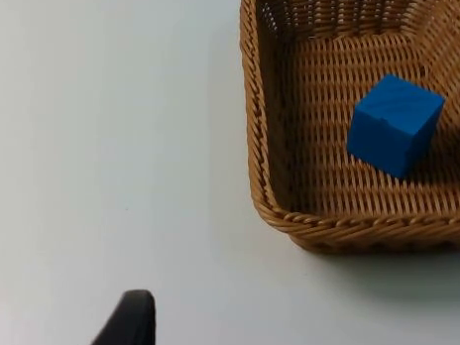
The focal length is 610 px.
What's the actual width across the blue cube seen at column 395, row 125? Tell me briefly. About 0.067 m across.
How far would I have to move to get from the basket seen at column 259, row 116 to the blue cube seen at column 395, row 125 in a straight line? Tell me briefly. Just about 0.101 m.
